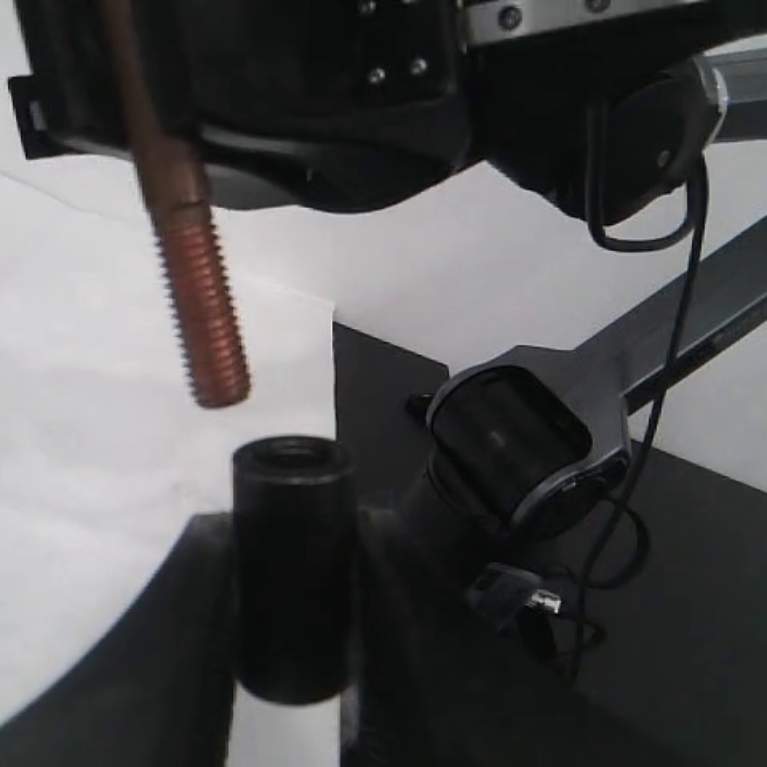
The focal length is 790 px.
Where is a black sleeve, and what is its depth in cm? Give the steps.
Location: (293, 566)
Edge pixels: (294, 435), (294, 705)
Size in pixels = 705 - 435 = 270 px
Real size: about 3.5 cm
Distance from the camera = focal length * real size / size in pixels = 790 * 3.5 / 270 = 10.2 cm
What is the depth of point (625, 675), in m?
0.525
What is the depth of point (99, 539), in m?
0.452
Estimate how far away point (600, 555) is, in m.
0.615
